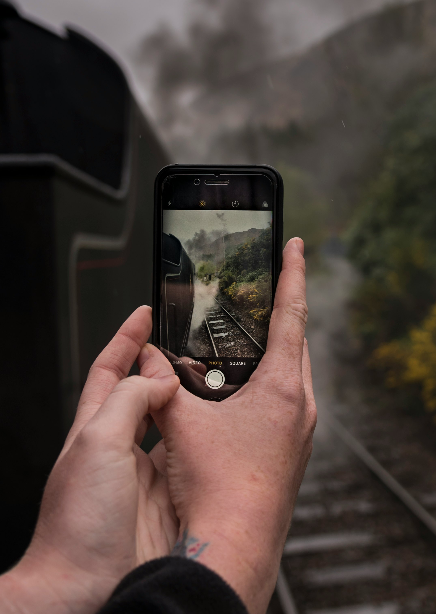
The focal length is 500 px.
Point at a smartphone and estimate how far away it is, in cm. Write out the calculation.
Pixel: (215, 271)
Opposite edges: (208, 398), (221, 166)
Size in pixels = sqrt((221 - 208)**2 + (398 - 166)**2) = 232 px
Actual size ~ 12.4 cm
Distance = focal length * actual size / size in pixels = 500 * 12.4 / 232 = 26.7 cm
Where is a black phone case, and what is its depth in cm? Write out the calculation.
Pixel: (214, 171)
Opposite edges: (153, 279), (273, 167)
Size in pixels = sqrt((273 - 153)**2 + (279 - 167)**2) = 164 px
Actual size ~ 8.8 cm
Distance = focal length * actual size / size in pixels = 500 * 8.8 / 164 = 26.8 cm
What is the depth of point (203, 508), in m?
0.204
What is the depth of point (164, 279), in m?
0.268
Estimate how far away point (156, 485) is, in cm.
23.2
